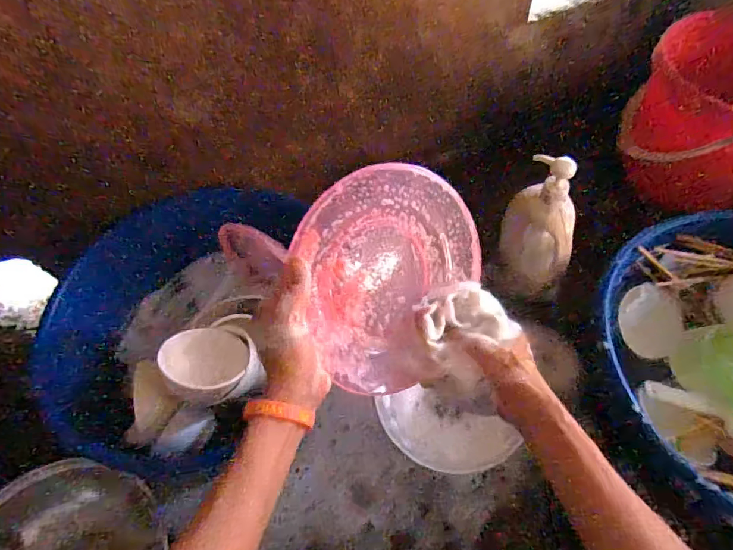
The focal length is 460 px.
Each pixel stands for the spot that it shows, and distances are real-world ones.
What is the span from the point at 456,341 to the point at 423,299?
0.059m

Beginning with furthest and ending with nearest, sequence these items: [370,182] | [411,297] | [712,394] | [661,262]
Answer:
[661,262] > [712,394] > [411,297] > [370,182]

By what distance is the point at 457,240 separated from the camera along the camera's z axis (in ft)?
1.682

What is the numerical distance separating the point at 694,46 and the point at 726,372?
1.731 ft

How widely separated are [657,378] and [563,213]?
0.257 m

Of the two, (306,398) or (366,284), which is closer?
(306,398)

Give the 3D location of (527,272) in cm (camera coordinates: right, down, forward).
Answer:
(25.7, -0.3, 73.0)

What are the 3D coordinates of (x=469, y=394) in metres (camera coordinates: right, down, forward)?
(0.102, 0.118, 0.455)

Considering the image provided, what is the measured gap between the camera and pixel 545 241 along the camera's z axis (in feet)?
2.239

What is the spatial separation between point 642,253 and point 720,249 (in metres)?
0.117

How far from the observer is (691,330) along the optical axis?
0.634 meters

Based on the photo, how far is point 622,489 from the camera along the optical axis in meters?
0.357

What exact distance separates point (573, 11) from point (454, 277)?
0.656m

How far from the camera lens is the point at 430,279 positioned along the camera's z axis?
1.683 feet

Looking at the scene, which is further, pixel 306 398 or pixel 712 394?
pixel 712 394

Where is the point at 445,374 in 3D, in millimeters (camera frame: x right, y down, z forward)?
(81, 102, 472)

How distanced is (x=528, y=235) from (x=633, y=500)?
42.7 cm

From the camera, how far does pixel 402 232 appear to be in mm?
489

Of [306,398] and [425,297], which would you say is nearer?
[306,398]

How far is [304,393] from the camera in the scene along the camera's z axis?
15.18 inches

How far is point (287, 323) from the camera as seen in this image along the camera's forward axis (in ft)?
1.264

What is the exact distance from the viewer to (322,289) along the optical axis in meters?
0.441

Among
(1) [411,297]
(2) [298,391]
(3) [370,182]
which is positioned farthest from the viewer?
(1) [411,297]
